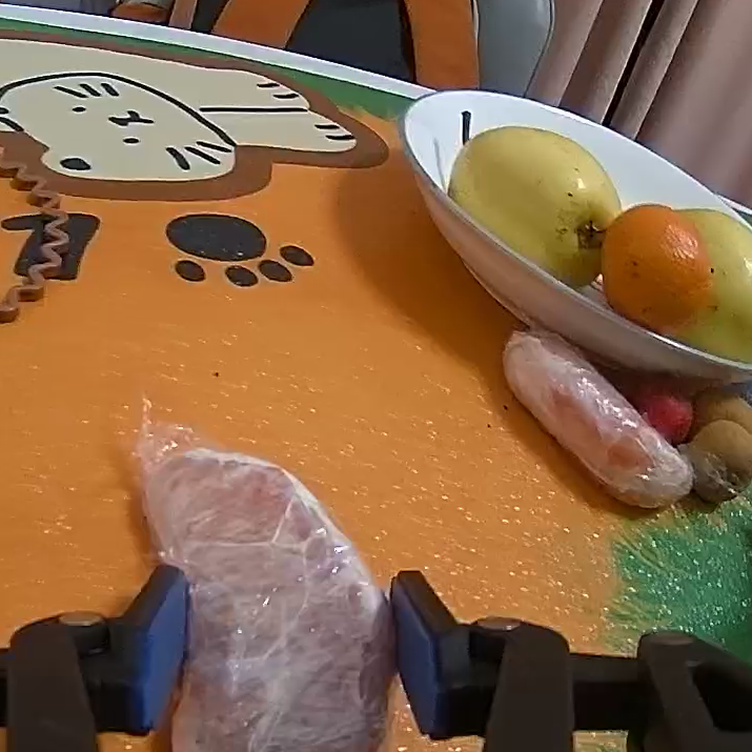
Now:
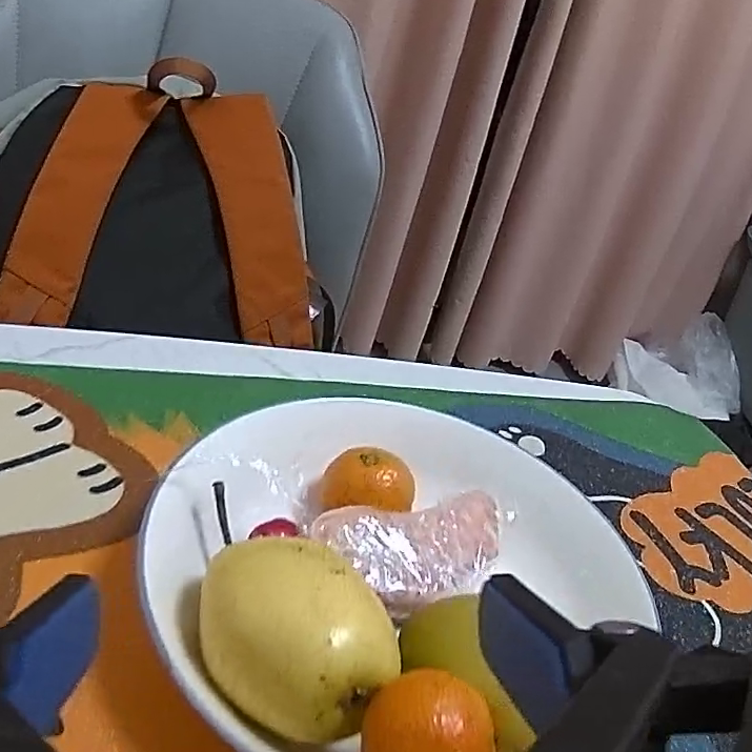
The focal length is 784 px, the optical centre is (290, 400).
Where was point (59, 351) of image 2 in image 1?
[291, 62]
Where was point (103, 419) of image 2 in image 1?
[334, 103]
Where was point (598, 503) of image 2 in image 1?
hidden
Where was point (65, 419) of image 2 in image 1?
[301, 96]
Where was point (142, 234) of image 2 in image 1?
[337, 32]
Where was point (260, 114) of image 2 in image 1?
out of view
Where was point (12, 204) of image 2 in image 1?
out of view
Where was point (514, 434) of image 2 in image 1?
hidden
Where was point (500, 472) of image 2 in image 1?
[674, 190]
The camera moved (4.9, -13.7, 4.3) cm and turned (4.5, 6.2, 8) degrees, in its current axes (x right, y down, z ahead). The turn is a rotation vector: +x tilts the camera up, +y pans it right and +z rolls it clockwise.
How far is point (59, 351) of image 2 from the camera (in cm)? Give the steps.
Same point in image 1: (291, 62)
Lens distortion: too large to triangulate
Depth ≈ 40.9 cm
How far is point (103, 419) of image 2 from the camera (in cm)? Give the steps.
Same point in image 1: (334, 103)
Lens distortion: too large to triangulate
Depth ≈ 37.2 cm
